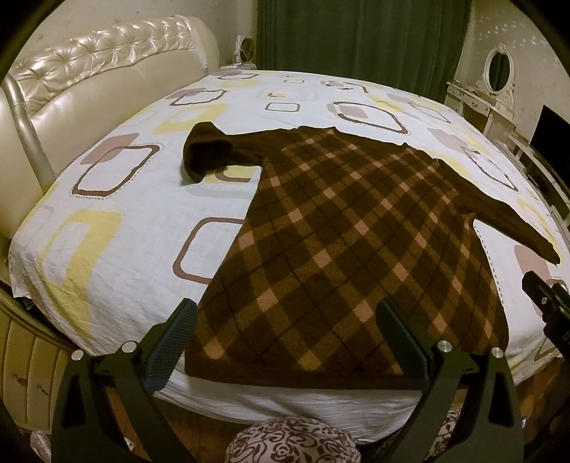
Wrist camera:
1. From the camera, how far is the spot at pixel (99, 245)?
24.3 cm.
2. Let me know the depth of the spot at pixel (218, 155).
34.3 cm.
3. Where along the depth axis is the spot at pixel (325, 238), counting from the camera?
25.5 cm.
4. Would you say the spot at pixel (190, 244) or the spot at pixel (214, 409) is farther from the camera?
The spot at pixel (190, 244).
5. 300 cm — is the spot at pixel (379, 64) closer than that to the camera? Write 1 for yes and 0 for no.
1
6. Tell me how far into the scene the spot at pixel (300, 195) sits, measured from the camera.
30.5 cm.
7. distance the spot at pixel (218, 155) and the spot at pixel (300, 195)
16.5 cm.
